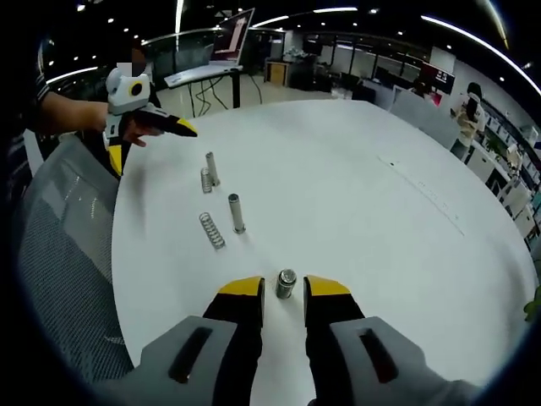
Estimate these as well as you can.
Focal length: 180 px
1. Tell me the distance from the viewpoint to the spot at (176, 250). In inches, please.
Relative to the camera, the spot at (176, 250) sits at a depth of 7.8 inches.
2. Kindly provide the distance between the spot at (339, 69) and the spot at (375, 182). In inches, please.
Going straight from the spot at (339, 69) to the spot at (375, 182) covers 210.7 inches.
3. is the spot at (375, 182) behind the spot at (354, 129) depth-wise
no
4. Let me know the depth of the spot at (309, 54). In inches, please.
In this image, the depth of the spot at (309, 54) is roughly 145.1 inches.
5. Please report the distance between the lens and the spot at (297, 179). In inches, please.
The camera is separated from the spot at (297, 179) by 12.1 inches.
